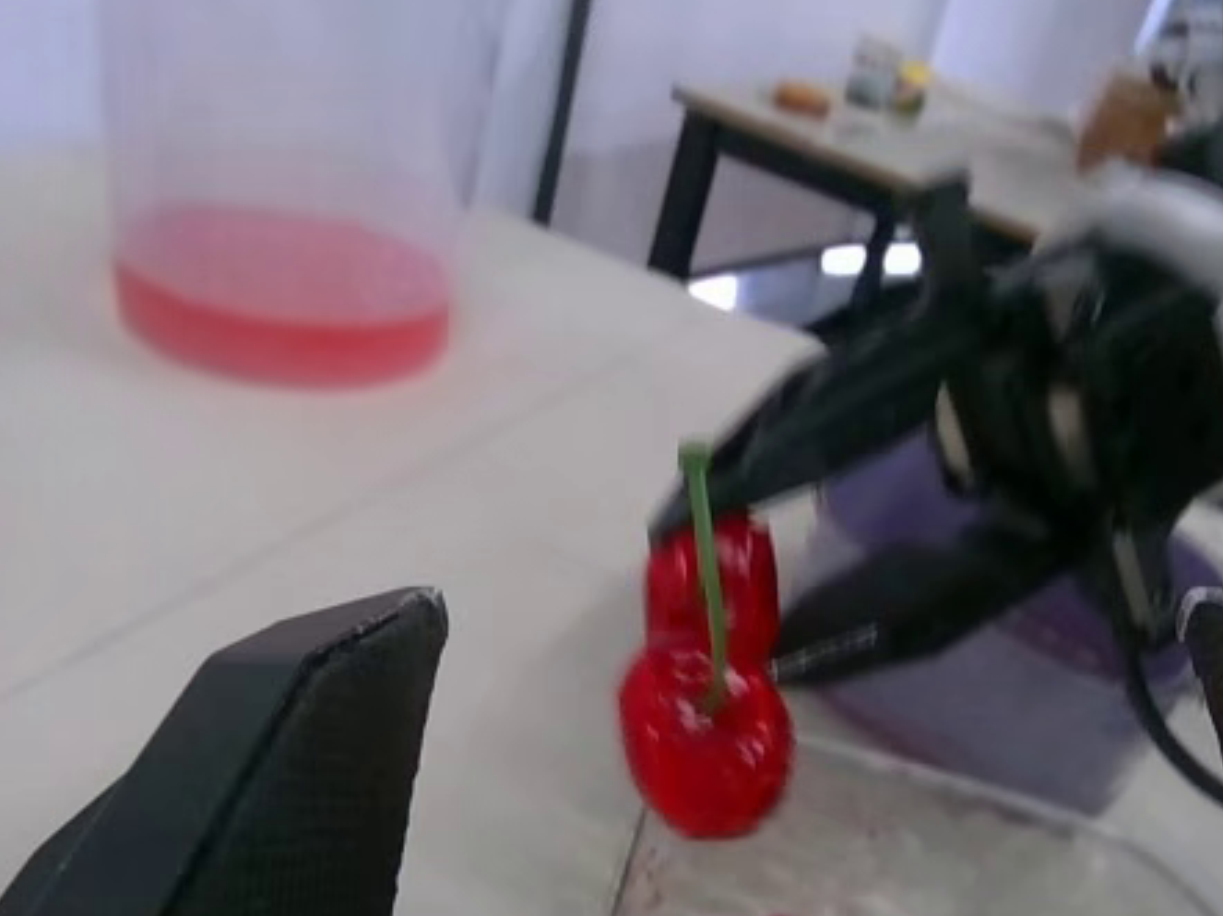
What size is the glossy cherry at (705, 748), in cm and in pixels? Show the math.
Actual span: about 2.6 cm
Opposite edges: (705, 654), (705, 837)
Apparent span = 837 - 654 = 183 px
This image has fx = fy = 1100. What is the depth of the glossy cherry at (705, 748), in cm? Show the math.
Distance = focal length * actual span / apparent span = 1100 * 2.6 / 183 = 15.6 cm
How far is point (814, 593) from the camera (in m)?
0.20
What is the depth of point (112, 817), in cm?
6.1
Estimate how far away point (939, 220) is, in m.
0.19
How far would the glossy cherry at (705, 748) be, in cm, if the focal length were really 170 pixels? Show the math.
Distance = focal length * actual span / apparent span = 170 * 2.6 / 183 = 2.4 cm
